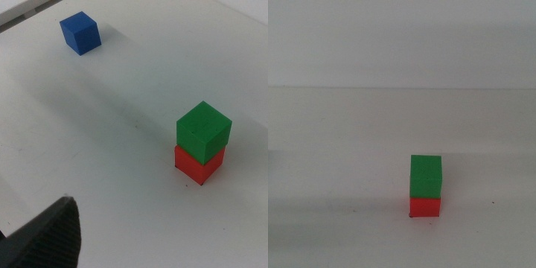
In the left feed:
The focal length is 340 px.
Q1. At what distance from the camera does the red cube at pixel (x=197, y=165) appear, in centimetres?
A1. approximately 44.2 cm

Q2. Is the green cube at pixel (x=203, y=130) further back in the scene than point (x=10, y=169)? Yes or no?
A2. no

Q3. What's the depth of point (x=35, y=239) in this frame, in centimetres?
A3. approximately 8.9 cm

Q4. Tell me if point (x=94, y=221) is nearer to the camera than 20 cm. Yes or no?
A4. no

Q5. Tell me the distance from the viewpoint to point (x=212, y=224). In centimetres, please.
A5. approximately 43.4 cm

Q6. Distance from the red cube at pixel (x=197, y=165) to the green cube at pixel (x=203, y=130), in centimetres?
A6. approximately 6.1 cm

